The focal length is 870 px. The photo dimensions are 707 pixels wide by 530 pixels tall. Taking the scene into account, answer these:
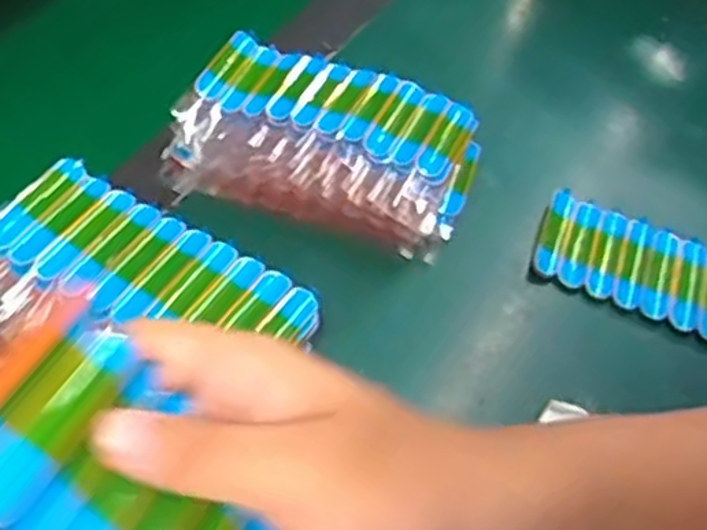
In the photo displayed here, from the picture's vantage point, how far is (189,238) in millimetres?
421

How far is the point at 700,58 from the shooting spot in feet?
2.132

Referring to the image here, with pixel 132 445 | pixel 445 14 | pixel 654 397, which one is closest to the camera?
pixel 132 445

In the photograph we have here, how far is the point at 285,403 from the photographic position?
262 mm

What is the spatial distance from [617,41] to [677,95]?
6.0cm

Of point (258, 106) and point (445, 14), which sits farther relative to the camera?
point (445, 14)

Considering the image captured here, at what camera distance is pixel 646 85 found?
0.647 metres

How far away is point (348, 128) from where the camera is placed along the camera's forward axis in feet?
1.541

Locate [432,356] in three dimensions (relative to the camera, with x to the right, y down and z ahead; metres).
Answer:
(0.040, 0.046, 0.465)

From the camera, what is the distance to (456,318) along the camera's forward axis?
18.81 inches

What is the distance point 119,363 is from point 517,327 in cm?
26.1

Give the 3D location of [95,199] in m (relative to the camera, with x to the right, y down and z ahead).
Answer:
(-0.130, -0.034, 0.432)

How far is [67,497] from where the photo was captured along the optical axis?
0.255 meters

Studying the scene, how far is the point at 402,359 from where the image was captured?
1.522 ft

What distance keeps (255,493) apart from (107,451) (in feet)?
0.146

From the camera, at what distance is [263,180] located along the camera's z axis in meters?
0.491

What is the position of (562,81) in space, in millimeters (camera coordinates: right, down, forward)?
(155, -138, 640)

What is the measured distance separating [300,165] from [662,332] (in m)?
0.217

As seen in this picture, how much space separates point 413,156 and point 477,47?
21.5 cm

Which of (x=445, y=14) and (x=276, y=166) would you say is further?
(x=445, y=14)

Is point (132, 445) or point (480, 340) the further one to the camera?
point (480, 340)

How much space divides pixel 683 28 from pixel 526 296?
0.299 metres

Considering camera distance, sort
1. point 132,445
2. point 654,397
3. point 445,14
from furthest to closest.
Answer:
point 445,14 > point 654,397 > point 132,445
